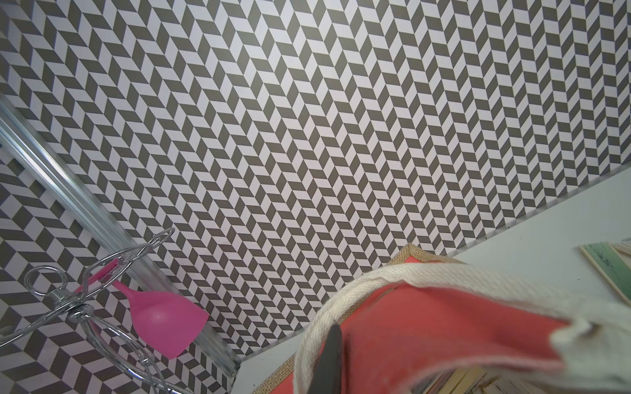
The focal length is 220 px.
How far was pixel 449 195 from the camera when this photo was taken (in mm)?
471

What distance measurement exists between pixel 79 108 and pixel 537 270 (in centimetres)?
81.9

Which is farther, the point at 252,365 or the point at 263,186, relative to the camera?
the point at 252,365

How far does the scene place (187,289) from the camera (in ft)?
1.601

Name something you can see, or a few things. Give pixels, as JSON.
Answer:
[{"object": "cream handle", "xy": [358, 290]}]

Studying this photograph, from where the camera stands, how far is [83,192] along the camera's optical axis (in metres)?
0.401

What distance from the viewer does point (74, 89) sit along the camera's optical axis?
36.1 centimetres

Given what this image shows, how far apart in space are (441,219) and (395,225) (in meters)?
0.104

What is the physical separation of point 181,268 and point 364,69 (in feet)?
1.725

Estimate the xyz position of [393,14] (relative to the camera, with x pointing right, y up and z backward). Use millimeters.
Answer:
(101, 304, -365)

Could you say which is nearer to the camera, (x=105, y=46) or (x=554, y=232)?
(x=105, y=46)

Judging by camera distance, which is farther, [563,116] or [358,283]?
[563,116]

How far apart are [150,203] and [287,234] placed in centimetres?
27.0

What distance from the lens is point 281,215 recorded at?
45.5cm

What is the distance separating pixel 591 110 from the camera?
43.9cm

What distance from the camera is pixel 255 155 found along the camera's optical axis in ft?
1.367

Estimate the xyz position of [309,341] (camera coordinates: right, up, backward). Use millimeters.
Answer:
(-10, -55, -97)

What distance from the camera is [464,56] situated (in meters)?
0.393
